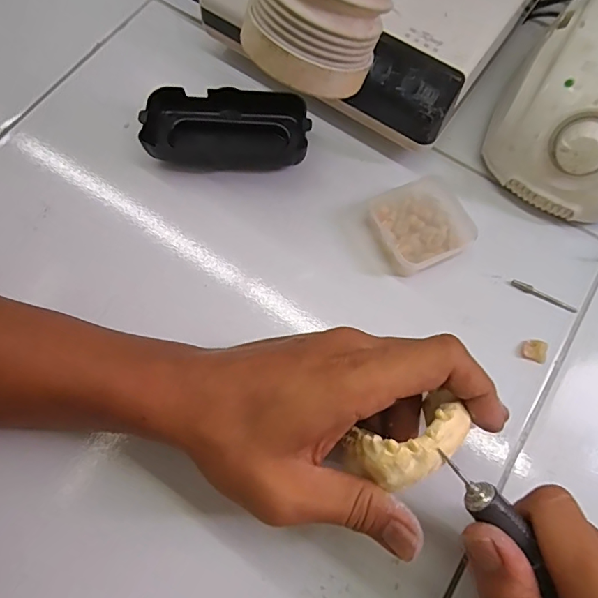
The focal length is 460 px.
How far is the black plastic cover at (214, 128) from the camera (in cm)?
31.8
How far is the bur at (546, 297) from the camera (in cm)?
29.6
